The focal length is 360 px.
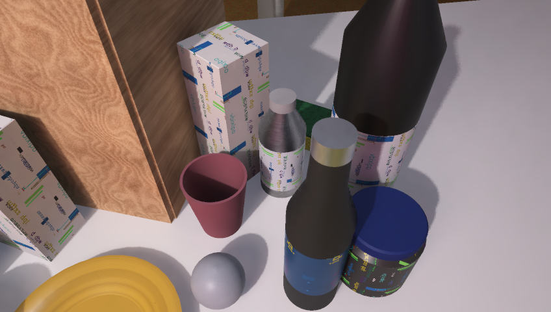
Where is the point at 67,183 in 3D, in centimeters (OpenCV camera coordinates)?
(-25.4, 3.4, 44.0)

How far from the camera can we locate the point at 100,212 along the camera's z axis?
0.47 m

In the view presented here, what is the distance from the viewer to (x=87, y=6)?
25.2 centimetres

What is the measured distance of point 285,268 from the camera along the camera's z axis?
0.36m

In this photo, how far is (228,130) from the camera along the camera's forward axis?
41.1 cm

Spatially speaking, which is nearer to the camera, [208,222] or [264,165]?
[208,222]

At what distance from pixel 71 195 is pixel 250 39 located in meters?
0.30

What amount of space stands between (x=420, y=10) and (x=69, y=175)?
0.41m

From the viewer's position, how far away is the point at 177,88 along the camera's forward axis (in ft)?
1.33

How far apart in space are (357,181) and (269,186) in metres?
0.13

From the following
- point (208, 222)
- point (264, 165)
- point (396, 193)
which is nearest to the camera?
point (396, 193)

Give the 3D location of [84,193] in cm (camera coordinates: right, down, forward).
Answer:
(-23.8, 4.7, 44.8)

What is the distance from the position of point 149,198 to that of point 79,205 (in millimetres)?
122

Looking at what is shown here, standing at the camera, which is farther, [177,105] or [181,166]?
[181,166]

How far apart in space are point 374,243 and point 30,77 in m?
0.34

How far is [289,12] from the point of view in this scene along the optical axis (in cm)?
256.0

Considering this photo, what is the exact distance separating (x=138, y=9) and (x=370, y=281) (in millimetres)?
334

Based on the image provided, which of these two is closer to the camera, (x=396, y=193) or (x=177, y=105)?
(x=396, y=193)

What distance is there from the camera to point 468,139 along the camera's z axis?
1.838 ft

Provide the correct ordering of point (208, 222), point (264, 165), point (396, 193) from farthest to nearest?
point (264, 165)
point (208, 222)
point (396, 193)

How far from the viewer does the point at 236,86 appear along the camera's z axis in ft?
1.25

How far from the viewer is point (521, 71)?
687 mm

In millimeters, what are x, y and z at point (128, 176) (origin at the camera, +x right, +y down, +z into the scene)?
(-163, 23, 399)
